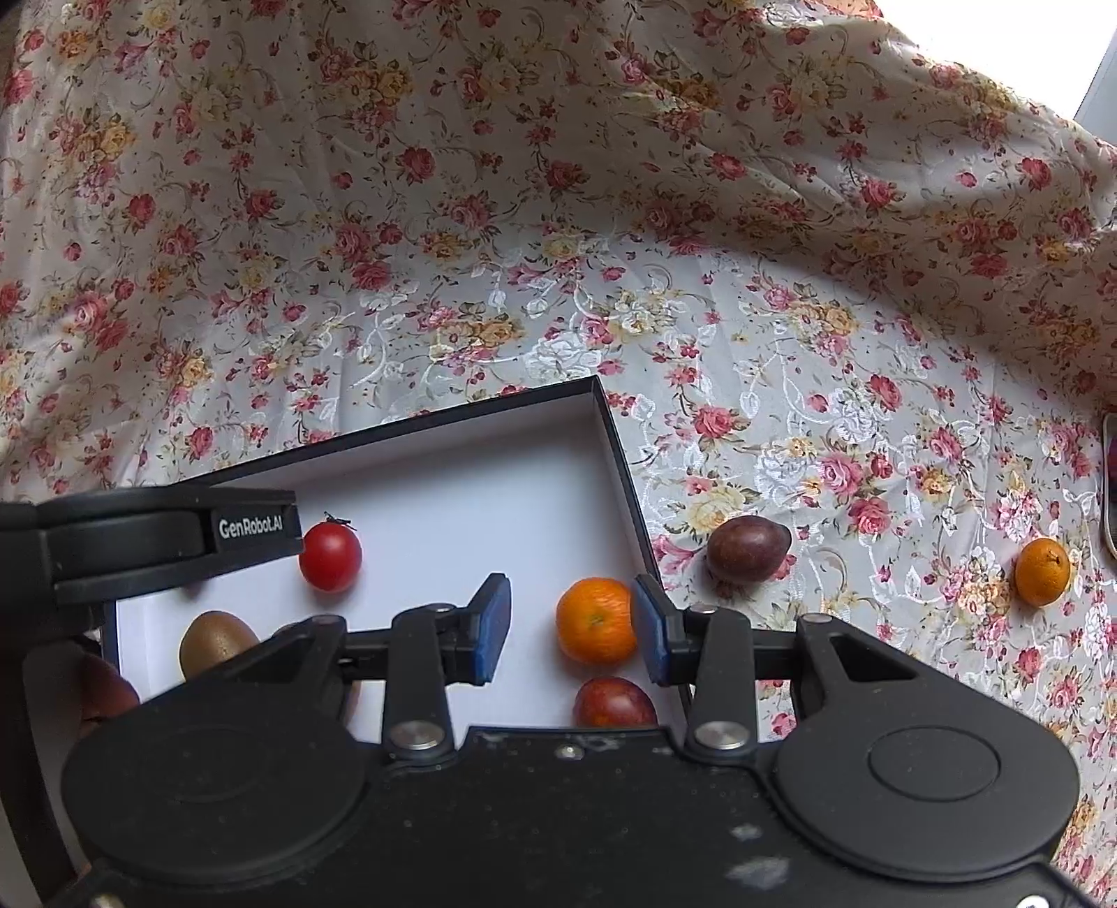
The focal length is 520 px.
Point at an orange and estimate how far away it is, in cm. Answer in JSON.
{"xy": [595, 610], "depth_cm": 21.7}
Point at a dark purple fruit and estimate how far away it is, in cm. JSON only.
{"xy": [746, 550], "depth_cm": 23.0}
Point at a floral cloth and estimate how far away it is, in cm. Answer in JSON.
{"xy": [828, 262], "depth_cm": 33.9}
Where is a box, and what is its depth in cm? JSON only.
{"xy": [517, 487], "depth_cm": 26.9}
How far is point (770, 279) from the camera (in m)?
0.333
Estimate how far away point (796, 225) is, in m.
0.326
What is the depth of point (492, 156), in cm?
32.4
